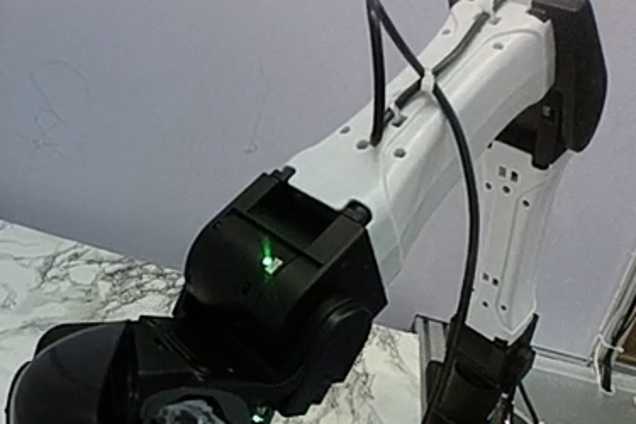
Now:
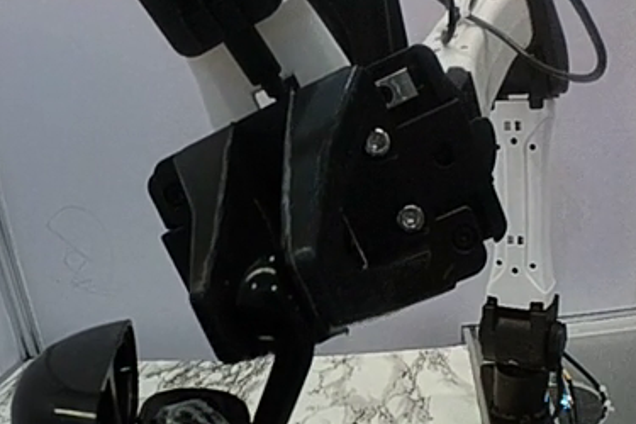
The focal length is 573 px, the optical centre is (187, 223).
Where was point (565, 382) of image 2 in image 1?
[510, 407]
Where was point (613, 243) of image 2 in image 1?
[586, 290]
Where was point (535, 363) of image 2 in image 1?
[497, 378]
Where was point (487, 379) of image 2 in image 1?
[436, 376]
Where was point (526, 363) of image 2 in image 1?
[489, 375]
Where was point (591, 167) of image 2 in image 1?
[594, 210]
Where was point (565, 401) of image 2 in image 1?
out of view
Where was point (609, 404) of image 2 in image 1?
out of view
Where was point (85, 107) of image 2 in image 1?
out of view
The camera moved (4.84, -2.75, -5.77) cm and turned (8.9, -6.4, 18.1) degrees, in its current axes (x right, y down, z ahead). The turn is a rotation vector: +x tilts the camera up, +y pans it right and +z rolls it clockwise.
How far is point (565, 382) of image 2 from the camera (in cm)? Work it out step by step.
Same point in image 1: (510, 407)
Lens distortion: too large to triangulate
Depth by eye ≈ 54.1 cm
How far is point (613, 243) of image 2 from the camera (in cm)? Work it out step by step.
Same point in image 1: (586, 290)
Lens distortion: too large to triangulate
Depth by eye ≈ 63.3 cm
